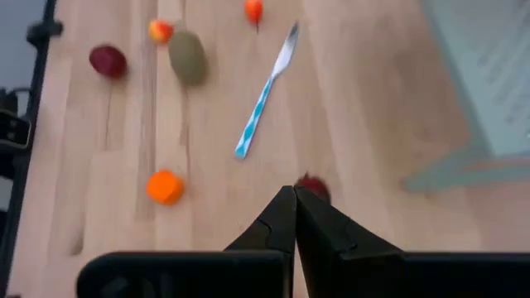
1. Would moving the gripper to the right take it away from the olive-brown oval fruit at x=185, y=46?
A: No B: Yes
B: Yes
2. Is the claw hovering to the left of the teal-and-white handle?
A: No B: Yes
A: No
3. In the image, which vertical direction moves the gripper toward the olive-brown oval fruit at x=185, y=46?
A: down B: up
B: up
